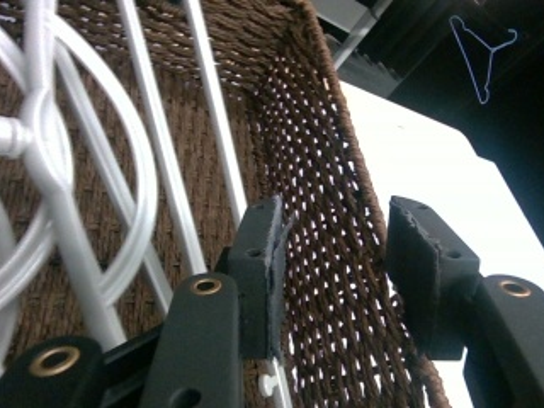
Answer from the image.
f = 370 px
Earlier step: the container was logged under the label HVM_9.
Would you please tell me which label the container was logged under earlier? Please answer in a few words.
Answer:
HVM_9
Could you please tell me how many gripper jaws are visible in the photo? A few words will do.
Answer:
Two gripper jaws
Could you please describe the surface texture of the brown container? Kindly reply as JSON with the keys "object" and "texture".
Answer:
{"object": "brown container", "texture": "woven"}
Distance from the surface at (x=334, y=340) to the basket located at (x=318, y=160), in mm? Return JSON.
Answer:
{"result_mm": 120}
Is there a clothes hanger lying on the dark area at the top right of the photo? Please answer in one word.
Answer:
Yes
